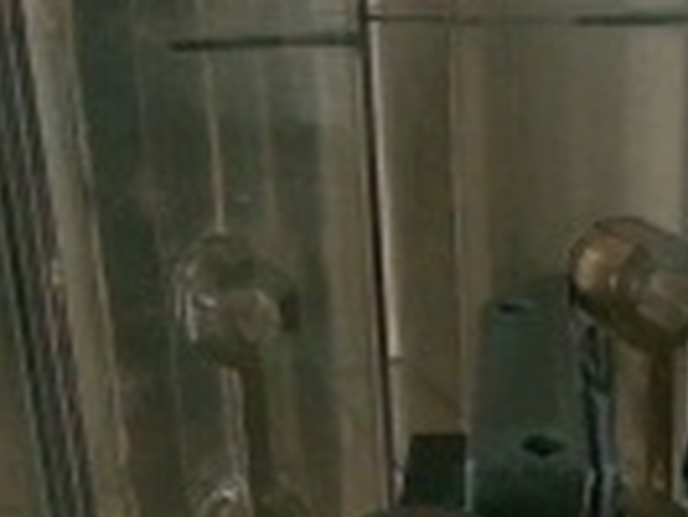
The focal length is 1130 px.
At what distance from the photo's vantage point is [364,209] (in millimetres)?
96

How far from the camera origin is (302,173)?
9.5 centimetres

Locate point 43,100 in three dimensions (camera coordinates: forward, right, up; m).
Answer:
(0.090, -0.022, 0.012)

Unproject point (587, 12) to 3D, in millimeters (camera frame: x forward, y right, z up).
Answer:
(96, 21, 21)

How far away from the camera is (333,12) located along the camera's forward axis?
3.66 inches

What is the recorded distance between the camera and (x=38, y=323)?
93 mm

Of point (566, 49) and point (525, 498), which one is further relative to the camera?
point (566, 49)

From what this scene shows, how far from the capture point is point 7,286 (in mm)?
92

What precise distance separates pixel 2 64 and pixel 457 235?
0.04m

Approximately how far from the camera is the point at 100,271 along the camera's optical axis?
9.3cm

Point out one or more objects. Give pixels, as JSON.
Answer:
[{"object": "small clear drawer handle", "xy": [638, 323]}]

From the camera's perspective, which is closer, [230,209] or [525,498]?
[525,498]

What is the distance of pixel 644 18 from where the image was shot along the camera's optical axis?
96mm

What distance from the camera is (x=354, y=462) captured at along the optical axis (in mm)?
100

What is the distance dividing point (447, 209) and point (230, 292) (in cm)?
2.0
